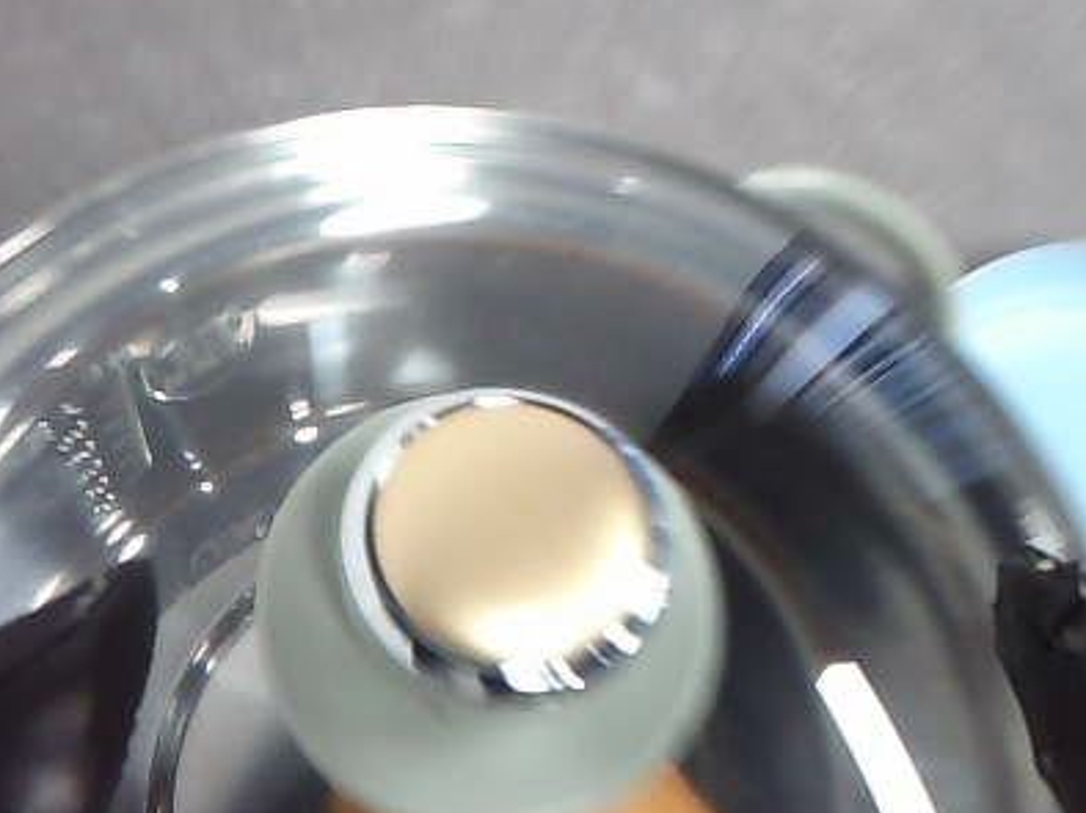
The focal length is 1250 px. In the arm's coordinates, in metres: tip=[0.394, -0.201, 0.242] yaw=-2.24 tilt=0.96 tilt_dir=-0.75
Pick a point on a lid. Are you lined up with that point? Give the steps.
Lid: pixel (833, 635)
Going straight down, the gripper lands at: (533, 763)
Offset right in the picture: about 0.081 m
Offset up in the picture: about 0.060 m
Picture right, in the arm's axes = (cos(yaw), sin(yaw)) = (cos(-2.24), sin(-2.24)) = (-0.620, -0.784)
Picture up, in the arm's axes = (-sin(yaw), cos(yaw)) = (0.784, -0.620)
Move = offset right * picture right + offset up * picture up = 0.081 * (-0.620, -0.784) + 0.060 * (0.784, -0.620) = (-0.003, -0.101) m
Target = tip + move = (0.394, -0.201) + (-0.003, -0.101) = (0.391, -0.302) m
Length of the move = sqrt((-0.003)^2 + (-0.101)^2) = 0.101 m
Lined up (within 0.02 m)? 0.101 >= 0.02, so no
